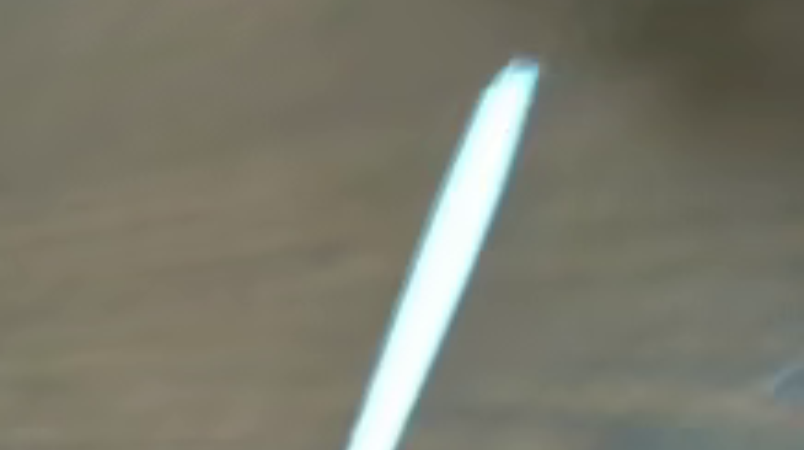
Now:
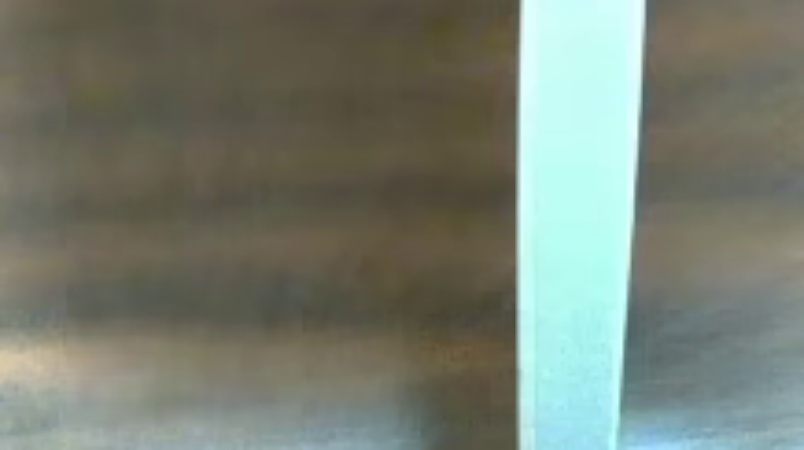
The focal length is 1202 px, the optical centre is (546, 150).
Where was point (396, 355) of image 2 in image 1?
[545, 445]
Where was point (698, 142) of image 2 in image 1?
[686, 346]
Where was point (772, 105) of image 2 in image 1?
[720, 329]
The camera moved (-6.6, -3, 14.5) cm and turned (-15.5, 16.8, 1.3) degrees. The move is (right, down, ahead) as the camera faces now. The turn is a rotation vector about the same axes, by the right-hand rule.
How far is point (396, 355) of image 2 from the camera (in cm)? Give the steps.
Match in image 1: (545, 445)
Lens distortion: small
With the camera's turn undone = (545, 445) rotated by (15.5, -16.8, -1.3) degrees = (188, 121)
Parallax in y = 121 − 355 = -234 px
Pixels from centre = 121 − 150 = -29 px
Depth = (focal length × move down − pixels from centre × move ahead) / parallax = (1202 × (-3) − (-29) × 14.5) / (-234) = (-3606 − (-420.5)) / (-234) = -3185.5 / (-234) = 13.6 cm
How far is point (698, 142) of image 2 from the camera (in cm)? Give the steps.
Match in image 1: (686, 346)
Lens distortion: small
With the camera's turn undone = (686, 346) rotated by (15.5, -16.8, -1.3) degrees = (329, 17)
Parallax in x = 329 − 698 = -369 px
Pixels from centre = 329 − 546 = -217 px
Depth = (focal length × move right − pixels from centre × move ahead) / parallax = (1202 × (-6.6) − (-217) × 14.5) / (-369) = (-7933.2 − (-3146.5)) / (-369) = -4786.7 / (-369) = 13.0 cm
